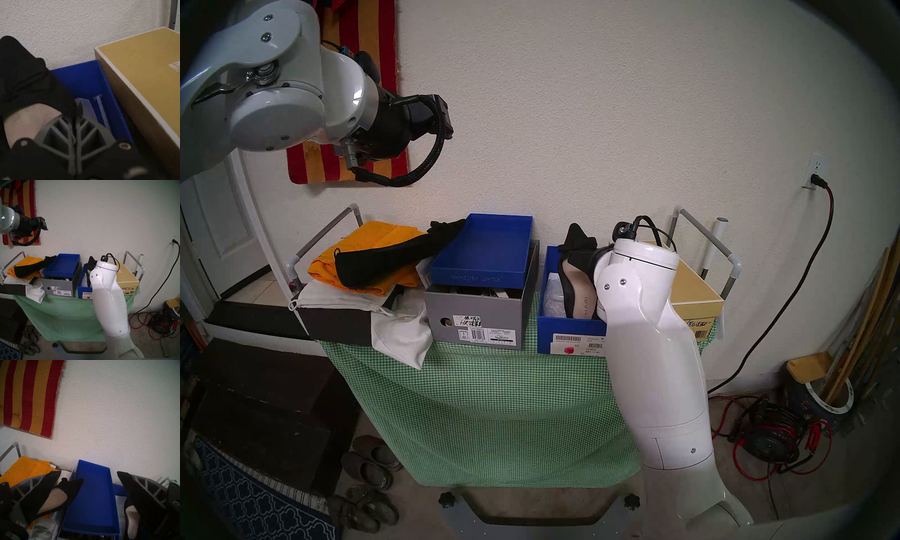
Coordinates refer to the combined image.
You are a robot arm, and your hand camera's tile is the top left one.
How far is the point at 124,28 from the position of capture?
30.3cm

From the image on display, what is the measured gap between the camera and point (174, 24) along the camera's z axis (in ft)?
0.92

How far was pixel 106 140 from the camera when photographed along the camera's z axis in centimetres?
8.6

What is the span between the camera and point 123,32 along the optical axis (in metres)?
0.31

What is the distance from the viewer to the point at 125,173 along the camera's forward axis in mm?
61

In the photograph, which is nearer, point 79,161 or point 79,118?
point 79,161

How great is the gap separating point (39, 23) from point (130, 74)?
0.635 feet

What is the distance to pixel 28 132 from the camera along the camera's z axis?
0.340 feet

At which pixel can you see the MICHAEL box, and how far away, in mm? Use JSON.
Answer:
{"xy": [172, 96], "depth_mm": 135}

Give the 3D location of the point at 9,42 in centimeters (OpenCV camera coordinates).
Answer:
(-8.0, -4.7, 12.9)

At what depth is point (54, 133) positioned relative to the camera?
93 millimetres

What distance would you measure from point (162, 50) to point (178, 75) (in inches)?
2.22

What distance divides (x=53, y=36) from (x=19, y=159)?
25.3 centimetres

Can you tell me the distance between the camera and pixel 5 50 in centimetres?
12.5

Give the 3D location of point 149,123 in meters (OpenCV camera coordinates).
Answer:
(0.054, 0.031, 0.135)

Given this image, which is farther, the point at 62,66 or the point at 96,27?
the point at 62,66

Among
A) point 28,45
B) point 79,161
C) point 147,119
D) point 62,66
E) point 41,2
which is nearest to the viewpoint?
point 79,161

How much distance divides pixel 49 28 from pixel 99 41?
109mm
